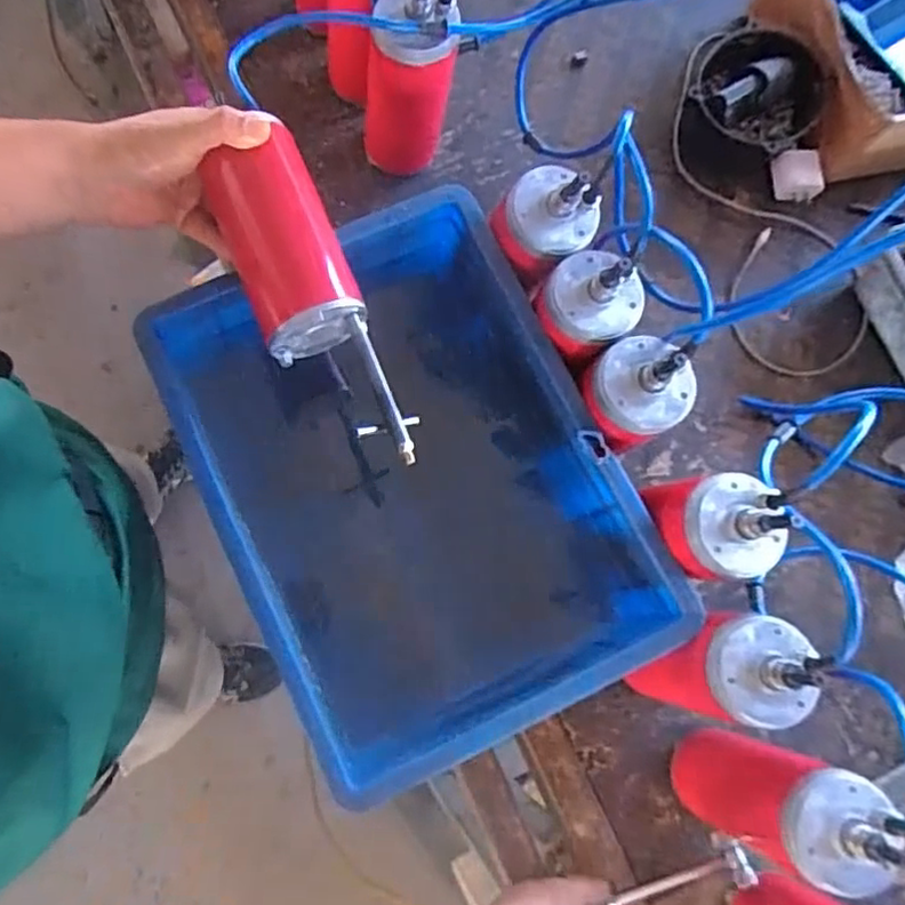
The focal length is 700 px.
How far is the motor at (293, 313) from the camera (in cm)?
49.7
